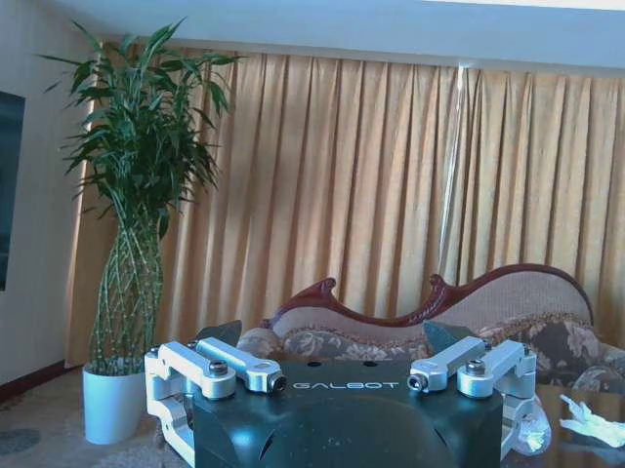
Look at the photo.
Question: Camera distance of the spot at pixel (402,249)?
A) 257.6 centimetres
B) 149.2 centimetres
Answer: A

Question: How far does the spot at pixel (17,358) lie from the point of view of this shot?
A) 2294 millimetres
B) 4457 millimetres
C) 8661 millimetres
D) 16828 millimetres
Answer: A

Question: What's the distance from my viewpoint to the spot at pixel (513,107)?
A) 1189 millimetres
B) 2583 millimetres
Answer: B

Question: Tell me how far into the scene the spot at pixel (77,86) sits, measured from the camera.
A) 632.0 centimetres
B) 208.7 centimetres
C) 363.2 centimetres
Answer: B

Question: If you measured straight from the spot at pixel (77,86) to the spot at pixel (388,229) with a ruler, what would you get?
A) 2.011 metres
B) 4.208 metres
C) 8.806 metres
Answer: A

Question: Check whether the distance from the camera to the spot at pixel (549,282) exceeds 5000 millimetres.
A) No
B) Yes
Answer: A

